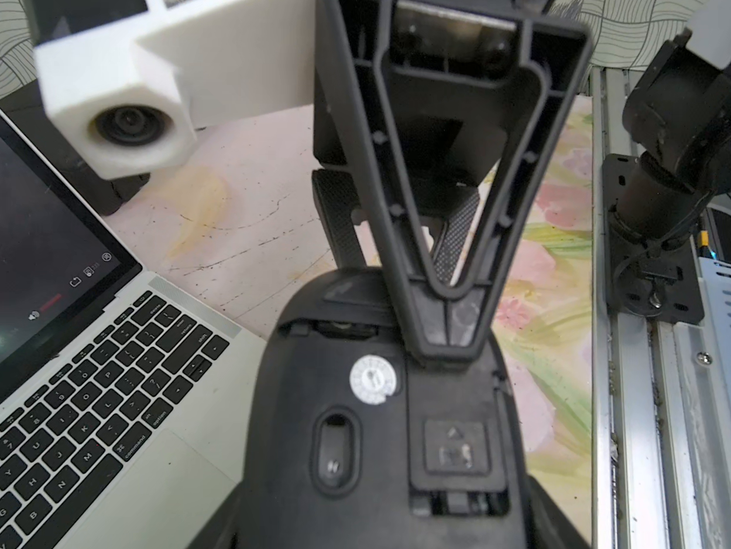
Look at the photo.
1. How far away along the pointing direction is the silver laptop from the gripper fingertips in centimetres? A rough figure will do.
16 cm
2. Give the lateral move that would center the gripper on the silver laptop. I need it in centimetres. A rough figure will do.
25 cm to the left
